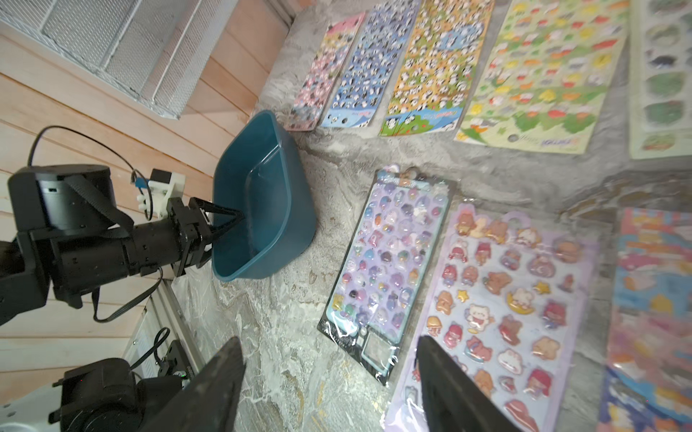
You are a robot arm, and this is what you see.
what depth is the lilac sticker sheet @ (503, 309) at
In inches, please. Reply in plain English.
The depth is 7.4 in.
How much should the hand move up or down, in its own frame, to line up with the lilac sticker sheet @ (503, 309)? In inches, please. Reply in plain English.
You'd move 2.3 in down.
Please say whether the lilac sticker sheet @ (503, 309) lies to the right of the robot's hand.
Yes.
